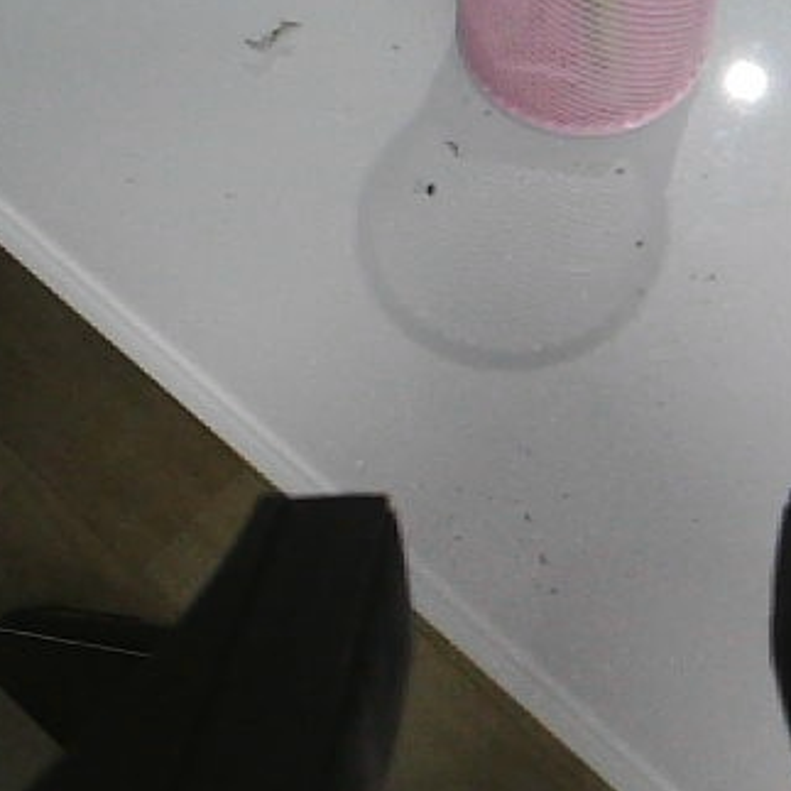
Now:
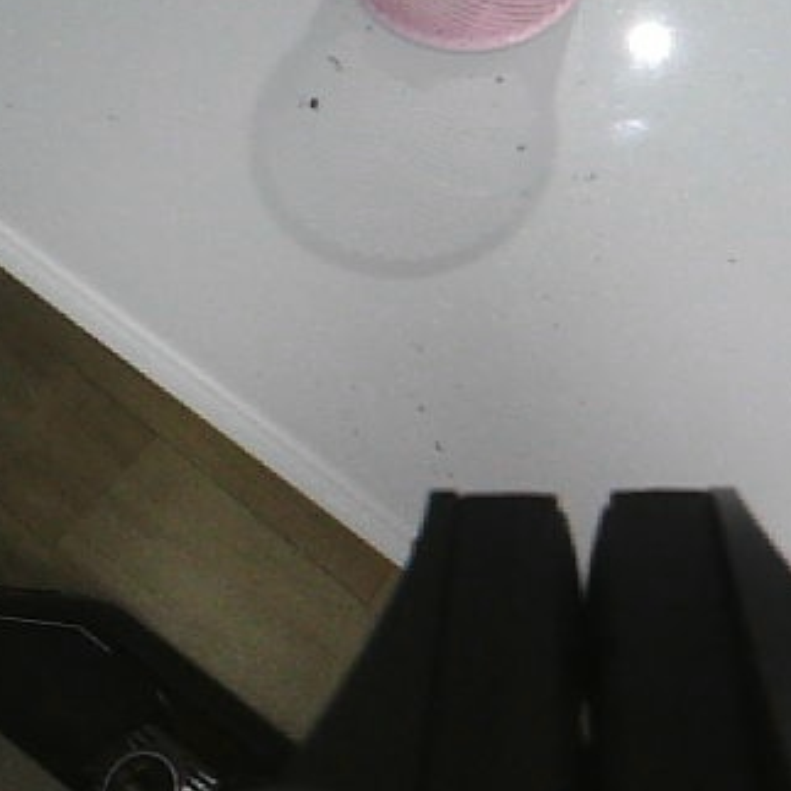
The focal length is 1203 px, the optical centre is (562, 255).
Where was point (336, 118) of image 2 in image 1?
[451, 205]
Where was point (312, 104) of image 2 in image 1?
[428, 190]
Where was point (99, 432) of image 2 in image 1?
[187, 459]
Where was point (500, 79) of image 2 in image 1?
[617, 167]
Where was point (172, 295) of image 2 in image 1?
[279, 382]
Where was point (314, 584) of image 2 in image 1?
hidden
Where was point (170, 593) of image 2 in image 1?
hidden
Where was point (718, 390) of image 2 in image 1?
out of view
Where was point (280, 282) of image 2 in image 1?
[387, 373]
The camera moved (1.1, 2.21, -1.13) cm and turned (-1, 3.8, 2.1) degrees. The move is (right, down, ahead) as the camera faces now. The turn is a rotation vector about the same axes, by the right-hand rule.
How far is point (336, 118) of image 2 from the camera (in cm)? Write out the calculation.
Match in image 1: (451, 205)
Lens distortion: small
Without the rotation = (451, 205) rotated by (1, -3.8, -2.1) degrees = (368, 189)
Shift in y = 189 - 118 = 71 px
Pixels from centre = 189 - 255 = -66 px
Depth = (focal length · move down - pixels from centre · move ahead) / shift = (1203 · 2.21 - (-66) · (-1.13)) / 71 = (2658.63 - 74.58) / 71 = 2584.05 / 71 = 36.4 cm
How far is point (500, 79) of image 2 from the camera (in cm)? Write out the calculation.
Match in image 1: (617, 167)
Lens distortion: small
Without the rotation = (617, 167) rotated by (1, -3.8, -2.1) degrees = (534, 145)
Shift in y = 145 - 79 = 66 px
Pixels from centre = 145 - 255 = -110 px
Depth = (focal length · move down - pixels from centre · move ahead) / shift = (1203 · 2.21 - (-110) · (-1.13)) / 66 = (2658.63 - 124.3) / 66 = 2534.33 / 66 = 38.4 cm
